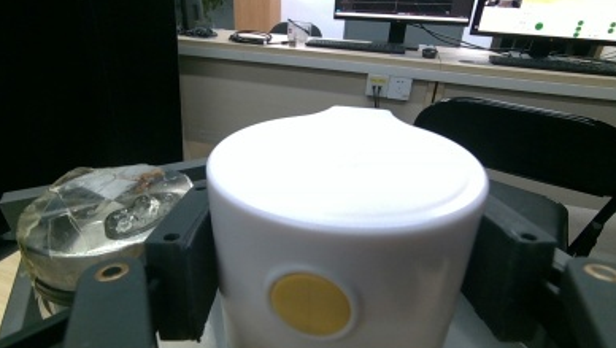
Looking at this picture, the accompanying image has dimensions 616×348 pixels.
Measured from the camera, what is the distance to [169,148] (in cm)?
153.3

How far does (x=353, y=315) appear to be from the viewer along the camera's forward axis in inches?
2.49

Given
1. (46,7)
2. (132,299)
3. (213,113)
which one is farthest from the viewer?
(213,113)

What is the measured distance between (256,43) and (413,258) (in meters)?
1.61

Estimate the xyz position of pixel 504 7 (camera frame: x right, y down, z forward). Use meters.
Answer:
(0.802, -0.682, 1.434)

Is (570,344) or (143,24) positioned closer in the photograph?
(570,344)

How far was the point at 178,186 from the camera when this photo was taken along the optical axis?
142mm

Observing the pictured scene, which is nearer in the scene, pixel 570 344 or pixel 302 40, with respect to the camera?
pixel 570 344

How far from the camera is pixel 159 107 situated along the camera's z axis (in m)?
1.45

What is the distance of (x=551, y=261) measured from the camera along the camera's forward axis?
0.07 metres

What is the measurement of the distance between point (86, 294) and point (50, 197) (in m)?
0.10

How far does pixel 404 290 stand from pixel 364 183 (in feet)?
0.07

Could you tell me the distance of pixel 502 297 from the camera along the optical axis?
0.07 metres

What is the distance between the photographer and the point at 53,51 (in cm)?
128.0

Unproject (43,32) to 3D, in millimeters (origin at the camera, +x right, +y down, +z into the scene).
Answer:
(-960, -513, 1236)

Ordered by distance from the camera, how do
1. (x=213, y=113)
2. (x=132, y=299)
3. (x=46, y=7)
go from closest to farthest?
(x=132, y=299), (x=46, y=7), (x=213, y=113)

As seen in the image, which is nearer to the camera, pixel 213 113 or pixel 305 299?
pixel 305 299

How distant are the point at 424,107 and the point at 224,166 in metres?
1.46

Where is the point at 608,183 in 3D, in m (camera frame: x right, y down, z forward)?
(0.616, 0.020, 0.715)

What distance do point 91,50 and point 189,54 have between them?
0.40m

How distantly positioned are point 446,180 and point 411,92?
143.4 centimetres

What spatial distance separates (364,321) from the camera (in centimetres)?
6.4

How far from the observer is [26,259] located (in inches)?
4.67
